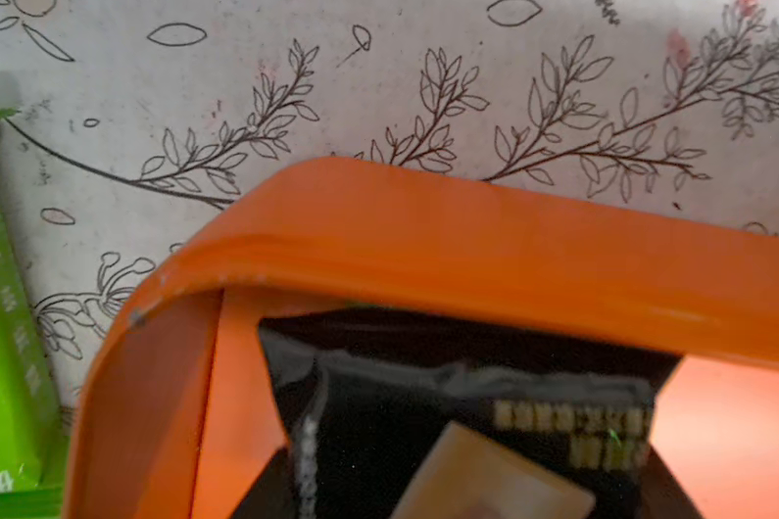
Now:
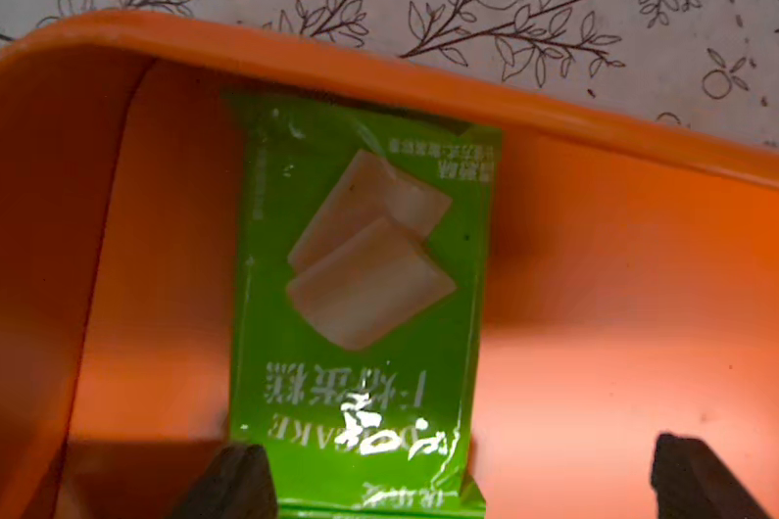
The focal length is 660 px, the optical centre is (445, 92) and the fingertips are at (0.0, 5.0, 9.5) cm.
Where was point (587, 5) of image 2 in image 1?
[670, 120]
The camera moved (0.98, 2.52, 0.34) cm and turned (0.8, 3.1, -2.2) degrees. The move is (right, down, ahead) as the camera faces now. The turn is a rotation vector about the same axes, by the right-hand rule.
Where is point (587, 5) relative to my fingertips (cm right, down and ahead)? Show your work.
Match in image 1: (670, 120)
Lens distortion: small
With the camera's turn undone = (670, 120) rotated by (-0.8, -3.1, 2.2) degrees = (630, 136)
Parallax in y = 136 - 5 = 131 px
Pixels from centre = 136 - 92 = 44 px
Depth = (focal length × move down - pixels from centre × move ahead) / parallax = (660 × 2.52 - 44 × 0.34) / 131 = (1663.2 - 14.96) / 131 = 1648.24 / 131 = 12.6 cm
Right of the camera = (x - centre x) × depth / focal length = (587 - 445) × 12.6 / 660 = 2.7 cm
Down from the camera = (y - centre y) × depth / focal length = (5 - 92) × 12.6 / 660 = -1.7 cm
Offset = (right, down, depth) - fingertips = (2.7, -1.7, 12.6) - (0.0, 5.0, 9.5) = (2.7, -6.7, 3.1) cm
Would the fingertips close on that exact spot? no
